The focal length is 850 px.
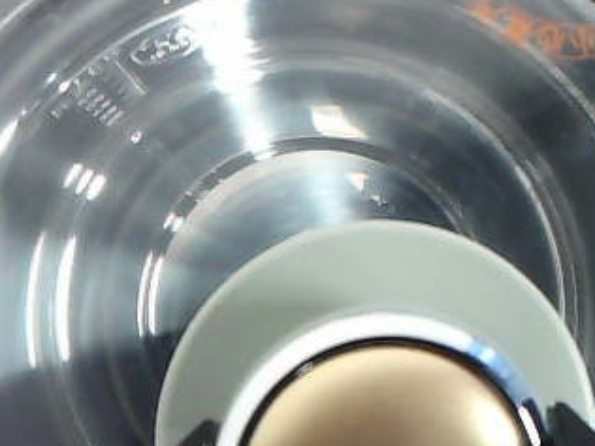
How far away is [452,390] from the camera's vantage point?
92mm

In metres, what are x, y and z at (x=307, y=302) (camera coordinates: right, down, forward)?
(0.001, 0.011, 0.114)

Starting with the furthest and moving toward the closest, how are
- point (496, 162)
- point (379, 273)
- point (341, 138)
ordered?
1. point (341, 138)
2. point (496, 162)
3. point (379, 273)

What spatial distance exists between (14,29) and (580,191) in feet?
0.576

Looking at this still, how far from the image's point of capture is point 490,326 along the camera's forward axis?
114 millimetres

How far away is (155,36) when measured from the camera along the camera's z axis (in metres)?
0.264

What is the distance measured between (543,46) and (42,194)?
15.9 cm

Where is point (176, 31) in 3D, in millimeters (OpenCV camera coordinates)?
(-36, -58, 265)

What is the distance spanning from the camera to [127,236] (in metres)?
0.310

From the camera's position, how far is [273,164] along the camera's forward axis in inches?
12.90

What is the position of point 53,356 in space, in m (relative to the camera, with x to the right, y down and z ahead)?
(-0.078, 0.043, 0.288)

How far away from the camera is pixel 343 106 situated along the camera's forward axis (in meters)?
0.311

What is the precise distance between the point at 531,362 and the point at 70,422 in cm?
20.3

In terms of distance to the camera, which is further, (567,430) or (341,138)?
(341,138)

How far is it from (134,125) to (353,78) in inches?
2.95

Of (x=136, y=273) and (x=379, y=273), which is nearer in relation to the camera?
(x=379, y=273)

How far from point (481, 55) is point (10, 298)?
16.4 centimetres

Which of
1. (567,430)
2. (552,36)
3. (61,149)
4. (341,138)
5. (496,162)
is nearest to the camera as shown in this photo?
(567,430)

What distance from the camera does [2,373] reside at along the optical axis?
270 mm

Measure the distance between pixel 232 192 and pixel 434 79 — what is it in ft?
0.292

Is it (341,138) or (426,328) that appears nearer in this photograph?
(426,328)

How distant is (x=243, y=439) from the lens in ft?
0.307

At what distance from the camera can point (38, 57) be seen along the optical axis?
0.818 feet
